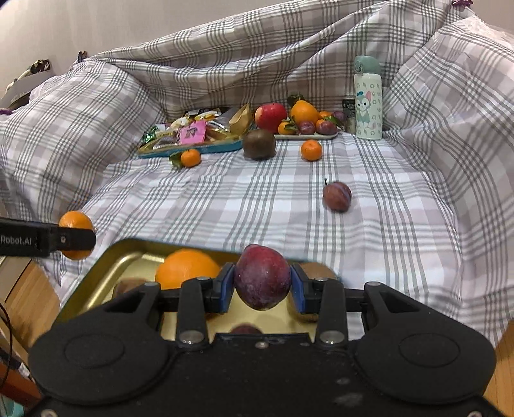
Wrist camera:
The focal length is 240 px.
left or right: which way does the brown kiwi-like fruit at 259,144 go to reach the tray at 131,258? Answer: left
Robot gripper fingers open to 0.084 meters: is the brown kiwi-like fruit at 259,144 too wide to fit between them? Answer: no
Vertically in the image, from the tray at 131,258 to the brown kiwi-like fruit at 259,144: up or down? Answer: up
